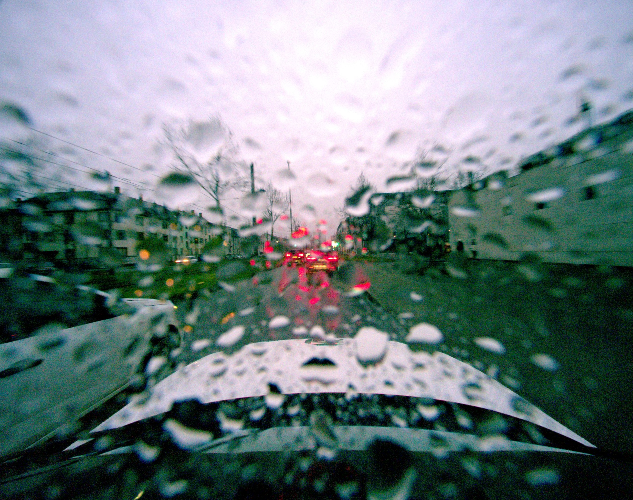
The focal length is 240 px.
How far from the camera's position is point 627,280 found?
23.7 ft

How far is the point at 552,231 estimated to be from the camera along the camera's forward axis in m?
12.8

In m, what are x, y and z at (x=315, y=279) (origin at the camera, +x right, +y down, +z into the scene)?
(-0.30, 1.62, 12.74)

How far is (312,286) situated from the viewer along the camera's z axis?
12708mm

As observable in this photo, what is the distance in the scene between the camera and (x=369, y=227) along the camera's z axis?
31.8 meters

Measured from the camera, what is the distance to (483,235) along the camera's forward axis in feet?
60.2

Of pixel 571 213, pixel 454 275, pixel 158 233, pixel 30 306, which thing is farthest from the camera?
pixel 158 233

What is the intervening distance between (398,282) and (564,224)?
997cm

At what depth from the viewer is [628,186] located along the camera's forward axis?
959 cm

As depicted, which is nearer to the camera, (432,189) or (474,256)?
(432,189)

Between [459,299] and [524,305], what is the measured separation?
1.31 meters

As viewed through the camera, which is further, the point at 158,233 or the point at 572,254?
the point at 158,233

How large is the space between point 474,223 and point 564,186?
748 cm

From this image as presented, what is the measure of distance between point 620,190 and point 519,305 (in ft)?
32.2

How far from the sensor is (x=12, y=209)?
43.1 meters

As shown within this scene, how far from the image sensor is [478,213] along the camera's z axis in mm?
18826

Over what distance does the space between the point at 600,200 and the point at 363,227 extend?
70.9 ft

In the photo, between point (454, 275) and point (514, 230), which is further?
point (514, 230)

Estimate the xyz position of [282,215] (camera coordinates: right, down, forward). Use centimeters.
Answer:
(-438, -378, 2734)

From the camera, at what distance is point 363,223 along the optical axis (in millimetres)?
31342

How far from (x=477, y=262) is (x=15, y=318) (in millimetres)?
20268

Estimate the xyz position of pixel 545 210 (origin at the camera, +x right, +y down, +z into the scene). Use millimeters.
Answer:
(12547, -2120, 13227)

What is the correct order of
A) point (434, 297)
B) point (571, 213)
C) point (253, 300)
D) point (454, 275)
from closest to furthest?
point (434, 297)
point (253, 300)
point (454, 275)
point (571, 213)
